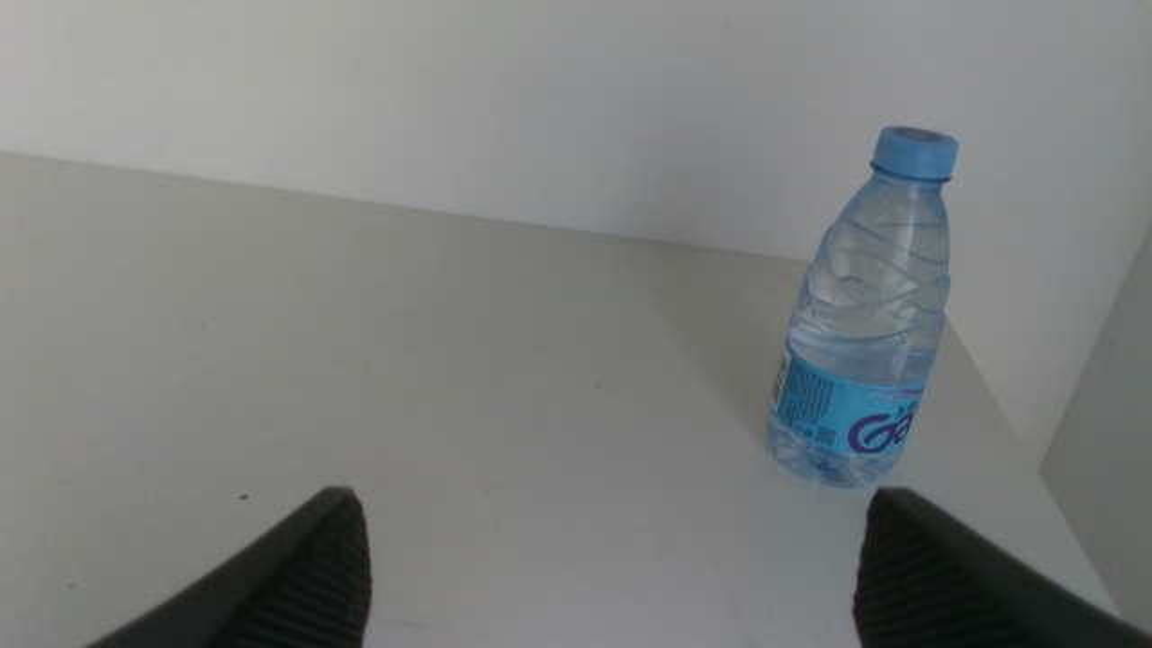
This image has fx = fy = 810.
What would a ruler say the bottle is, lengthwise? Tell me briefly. Maybe 16.3 cm.
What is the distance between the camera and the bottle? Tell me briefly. About 34.6 cm.
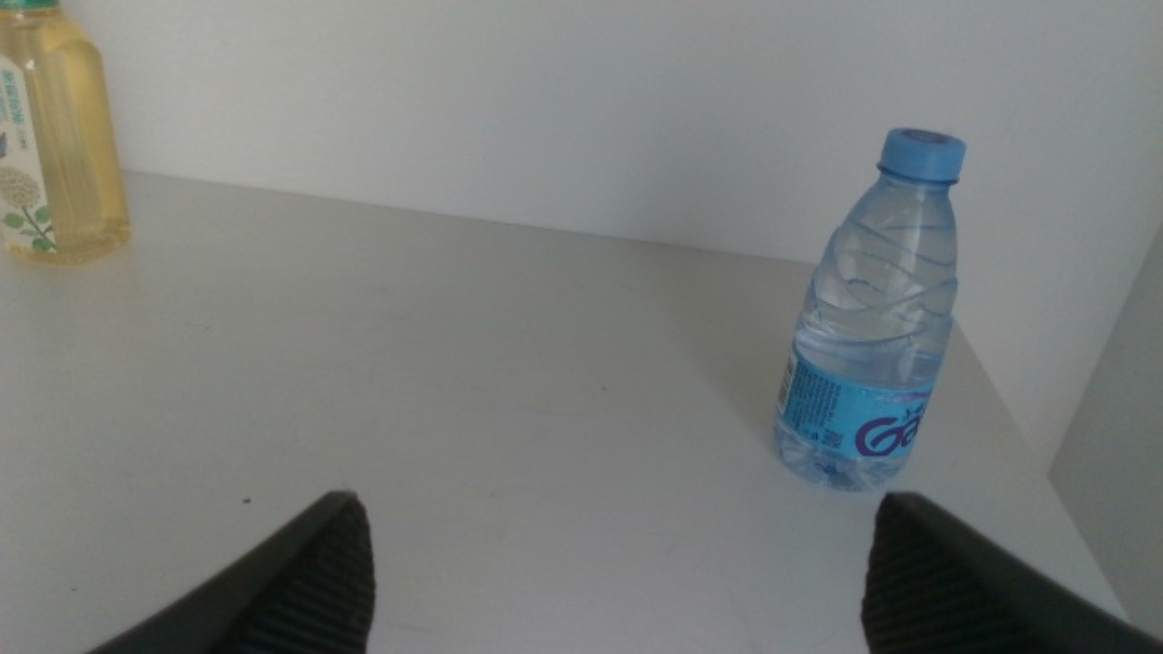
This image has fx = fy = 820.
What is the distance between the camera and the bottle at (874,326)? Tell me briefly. About 34.6 cm.
